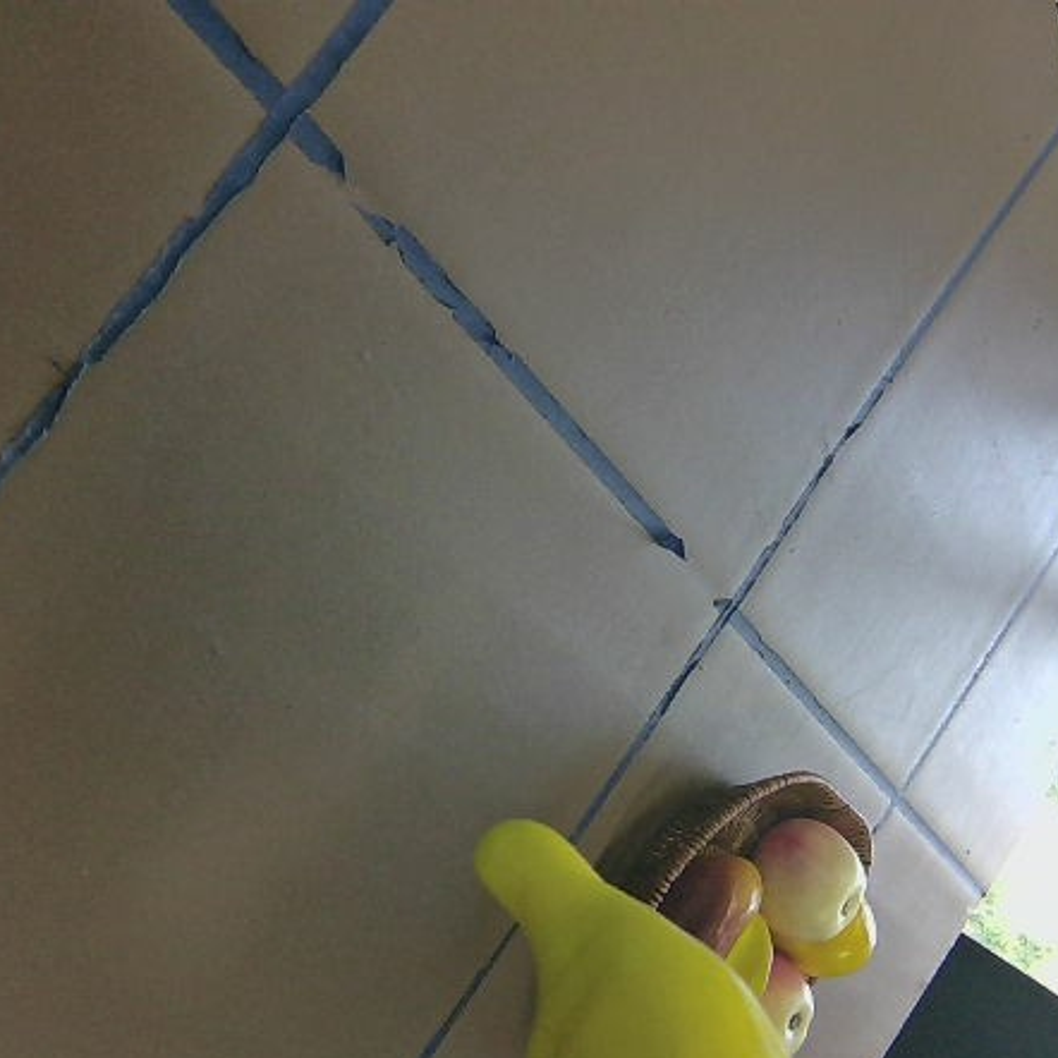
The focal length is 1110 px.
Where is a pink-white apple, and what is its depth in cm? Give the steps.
Pixel: (810, 867)
Endpoints: (803, 820), (820, 940)
Size in the image = sqrt((820 - 803)^2 + (940 - 820)^2) = 121 px
Physical size ≈ 8.2 cm
Depth = focal length * physical size / size in the image = 1110 * 8.2 / 121 = 75.2 cm
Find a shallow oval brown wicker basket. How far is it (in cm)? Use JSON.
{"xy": [724, 819], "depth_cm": 67.4}
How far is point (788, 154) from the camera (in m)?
0.54
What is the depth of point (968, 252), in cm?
69.8
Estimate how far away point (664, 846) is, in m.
0.69
